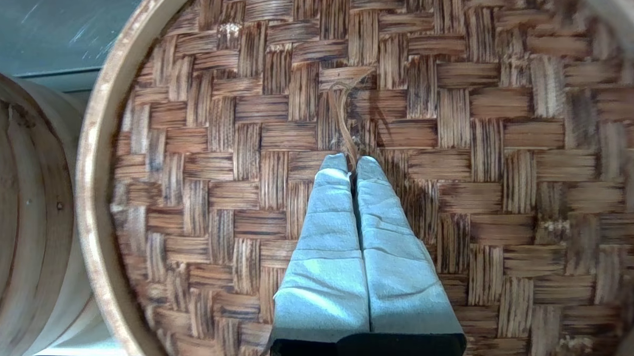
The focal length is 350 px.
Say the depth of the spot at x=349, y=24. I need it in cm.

17.4 centimeters

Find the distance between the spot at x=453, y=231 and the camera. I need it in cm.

16.0 centimeters

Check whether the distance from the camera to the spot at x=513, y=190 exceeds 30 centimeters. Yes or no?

no

